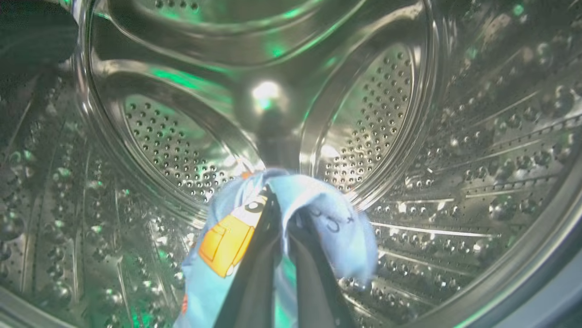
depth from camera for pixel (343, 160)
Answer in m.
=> 0.380
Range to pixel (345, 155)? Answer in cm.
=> 37.6
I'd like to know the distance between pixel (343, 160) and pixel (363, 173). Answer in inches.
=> 1.6
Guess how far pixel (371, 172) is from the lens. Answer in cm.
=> 37.6
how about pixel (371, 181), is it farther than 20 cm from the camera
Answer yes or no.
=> Yes
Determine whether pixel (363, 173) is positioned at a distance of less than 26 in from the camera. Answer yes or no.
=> Yes
